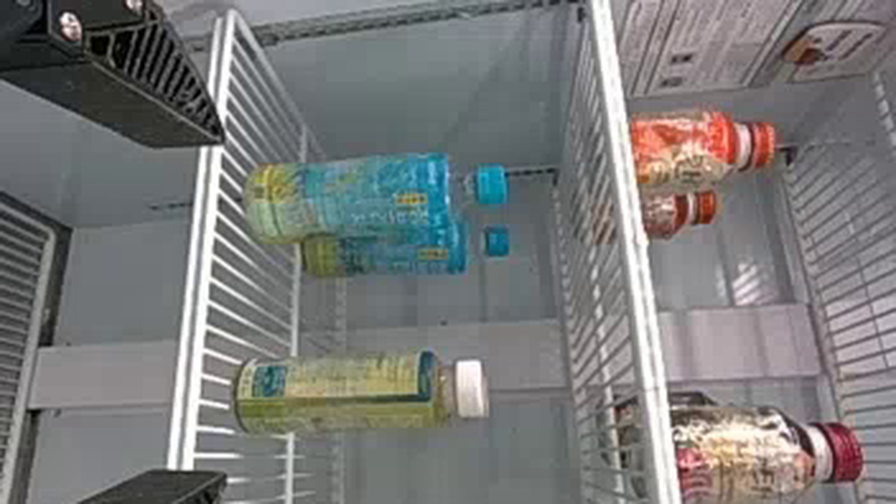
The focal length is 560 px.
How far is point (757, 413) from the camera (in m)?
0.357
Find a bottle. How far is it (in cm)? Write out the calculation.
Location: (378, 390)
Edges: (234, 398), (486, 386)
Size in the image = sqrt((486 - 234)**2 + (398 - 386)**2) = 252 px
True size ~ 18.9 cm
Depth = focal length * true size / size in the image = 560 * 18.9 / 252 = 42.0 cm
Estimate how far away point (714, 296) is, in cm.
68.1
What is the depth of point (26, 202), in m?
0.757
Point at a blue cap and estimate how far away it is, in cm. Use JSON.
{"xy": [490, 176], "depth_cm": 43.4}
